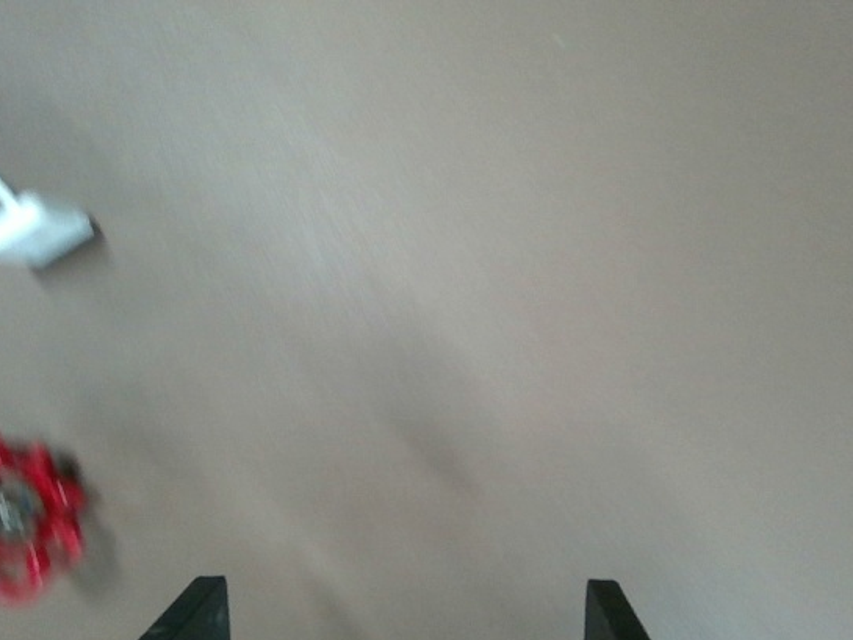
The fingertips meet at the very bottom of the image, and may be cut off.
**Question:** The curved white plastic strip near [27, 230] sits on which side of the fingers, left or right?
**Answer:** left

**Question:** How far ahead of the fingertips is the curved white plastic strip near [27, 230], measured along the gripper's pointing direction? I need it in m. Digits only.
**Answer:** 0.036

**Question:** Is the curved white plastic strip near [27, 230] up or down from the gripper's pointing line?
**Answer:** up

